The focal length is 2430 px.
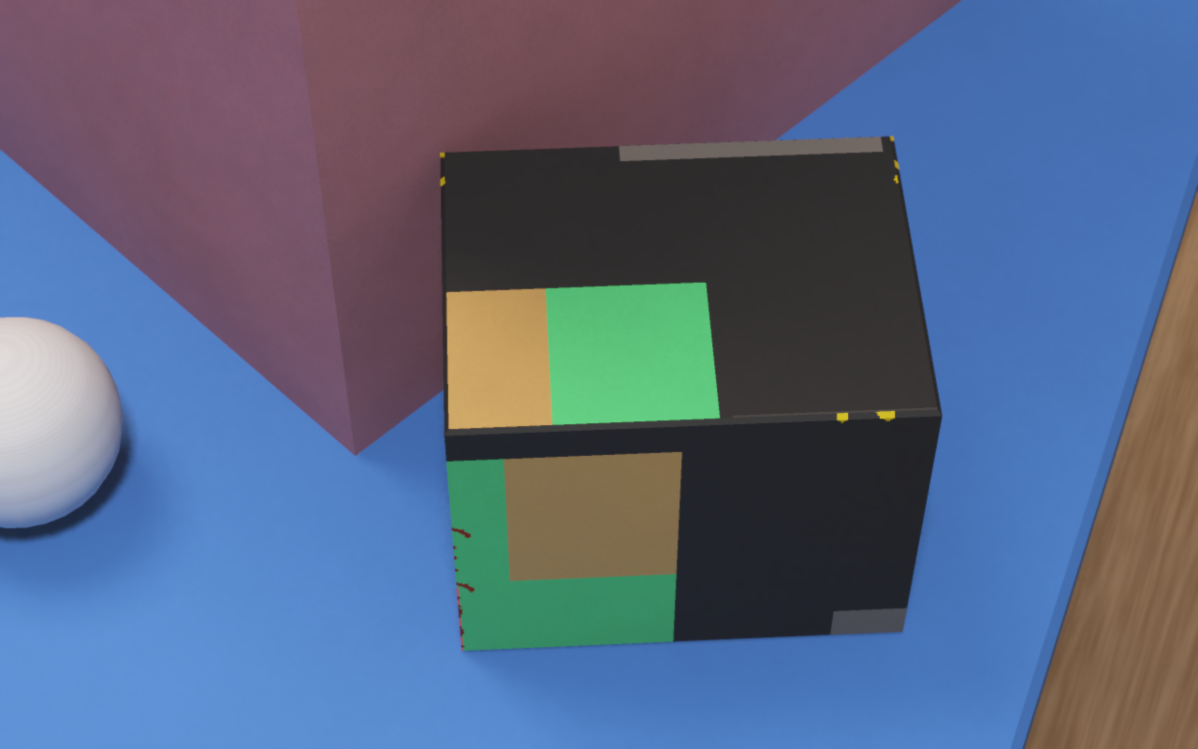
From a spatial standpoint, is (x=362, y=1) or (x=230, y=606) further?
(x=230, y=606)

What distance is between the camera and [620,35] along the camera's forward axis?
0.46m

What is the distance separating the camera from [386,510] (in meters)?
0.47

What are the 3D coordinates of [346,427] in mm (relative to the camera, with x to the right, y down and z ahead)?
(-49, 10, 475)

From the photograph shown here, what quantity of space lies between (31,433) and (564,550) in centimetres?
10.0

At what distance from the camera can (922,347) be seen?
1.346ft

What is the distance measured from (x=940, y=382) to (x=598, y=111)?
0.09 metres

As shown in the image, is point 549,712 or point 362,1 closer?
point 362,1

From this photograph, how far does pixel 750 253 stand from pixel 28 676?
154mm

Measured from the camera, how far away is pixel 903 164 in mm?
529

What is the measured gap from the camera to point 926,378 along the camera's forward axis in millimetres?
406

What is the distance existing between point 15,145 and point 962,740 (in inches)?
9.37

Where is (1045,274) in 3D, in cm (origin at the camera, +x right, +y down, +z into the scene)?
(9.4, -2.1, 51.0)

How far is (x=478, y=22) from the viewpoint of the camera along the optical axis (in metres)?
0.42

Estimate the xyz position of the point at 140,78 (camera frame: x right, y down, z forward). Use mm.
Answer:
(-85, -55, 450)

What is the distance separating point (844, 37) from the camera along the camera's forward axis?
0.53 m

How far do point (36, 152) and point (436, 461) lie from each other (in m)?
0.11

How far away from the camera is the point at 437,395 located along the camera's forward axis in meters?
0.49

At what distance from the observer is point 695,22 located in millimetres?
480

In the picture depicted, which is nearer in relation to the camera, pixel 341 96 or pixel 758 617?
pixel 341 96

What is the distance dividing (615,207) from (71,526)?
0.13m
